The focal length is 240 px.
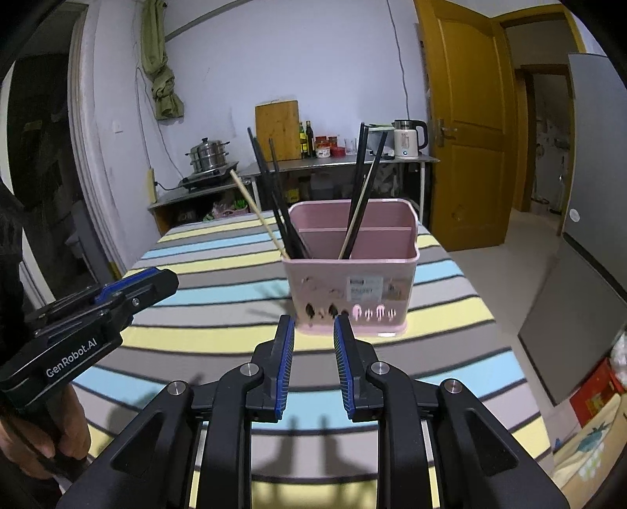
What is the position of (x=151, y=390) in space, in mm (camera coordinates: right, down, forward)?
(-215, 171, 235)

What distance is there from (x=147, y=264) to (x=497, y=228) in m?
2.295

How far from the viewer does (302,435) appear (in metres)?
0.191

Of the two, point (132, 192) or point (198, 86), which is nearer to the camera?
point (132, 192)

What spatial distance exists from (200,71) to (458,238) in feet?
7.852

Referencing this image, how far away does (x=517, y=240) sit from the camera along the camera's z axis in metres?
1.685

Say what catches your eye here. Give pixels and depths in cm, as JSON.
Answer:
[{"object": "pink holder", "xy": [351, 274], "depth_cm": 24.7}, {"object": "striped table", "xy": [220, 282], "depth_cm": 43.2}]

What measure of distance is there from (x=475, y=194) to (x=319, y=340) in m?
1.757

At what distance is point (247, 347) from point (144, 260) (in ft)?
1.604

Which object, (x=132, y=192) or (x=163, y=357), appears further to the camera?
(x=132, y=192)

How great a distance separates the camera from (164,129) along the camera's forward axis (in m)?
1.440

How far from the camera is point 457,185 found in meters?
1.397

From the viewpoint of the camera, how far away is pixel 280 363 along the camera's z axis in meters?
0.085

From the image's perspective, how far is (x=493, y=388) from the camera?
185 mm

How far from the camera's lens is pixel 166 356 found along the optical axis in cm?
28.6

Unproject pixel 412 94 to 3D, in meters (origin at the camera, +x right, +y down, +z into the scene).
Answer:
(0.759, -1.272, 1.378)

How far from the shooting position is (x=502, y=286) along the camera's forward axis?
4.116 ft

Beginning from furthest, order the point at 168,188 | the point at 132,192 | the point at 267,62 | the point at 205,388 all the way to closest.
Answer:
the point at 168,188 → the point at 267,62 → the point at 132,192 → the point at 205,388
